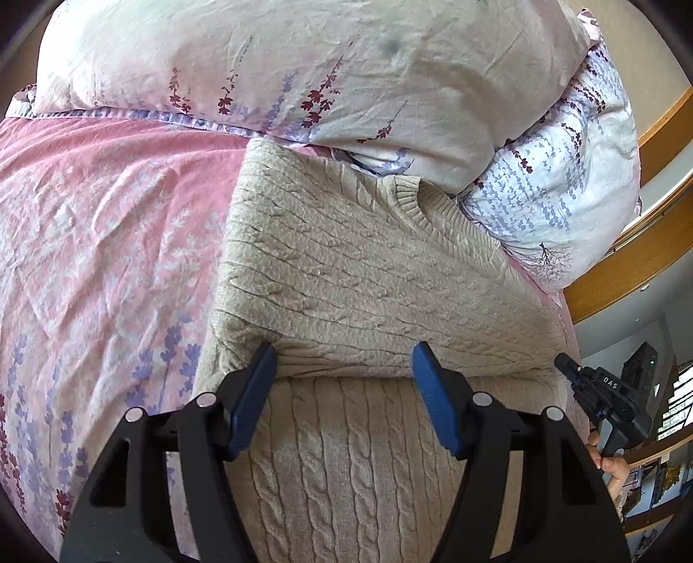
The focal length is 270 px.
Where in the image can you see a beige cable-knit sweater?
(359, 277)

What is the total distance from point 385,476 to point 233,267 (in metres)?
0.140

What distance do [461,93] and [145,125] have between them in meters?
0.264

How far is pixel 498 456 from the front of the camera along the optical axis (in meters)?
0.049

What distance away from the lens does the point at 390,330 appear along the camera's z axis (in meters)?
0.154

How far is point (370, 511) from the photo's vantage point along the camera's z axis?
0.105 metres

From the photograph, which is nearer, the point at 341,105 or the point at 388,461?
the point at 388,461

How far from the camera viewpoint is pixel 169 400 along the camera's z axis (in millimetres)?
95

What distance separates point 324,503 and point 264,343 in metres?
0.088

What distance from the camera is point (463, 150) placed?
0.215 metres

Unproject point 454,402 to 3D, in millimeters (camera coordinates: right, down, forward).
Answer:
(35, 38, 73)

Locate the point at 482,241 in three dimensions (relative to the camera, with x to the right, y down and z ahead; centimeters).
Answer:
(19.1, -5.7, 33.3)

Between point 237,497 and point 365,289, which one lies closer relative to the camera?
point 237,497

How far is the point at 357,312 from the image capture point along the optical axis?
15.1cm

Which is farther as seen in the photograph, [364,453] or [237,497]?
[364,453]

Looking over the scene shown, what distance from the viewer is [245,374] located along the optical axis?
87 millimetres

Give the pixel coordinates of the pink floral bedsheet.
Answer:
(100,225)

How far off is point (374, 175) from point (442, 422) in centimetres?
23.1

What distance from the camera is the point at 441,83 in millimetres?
147
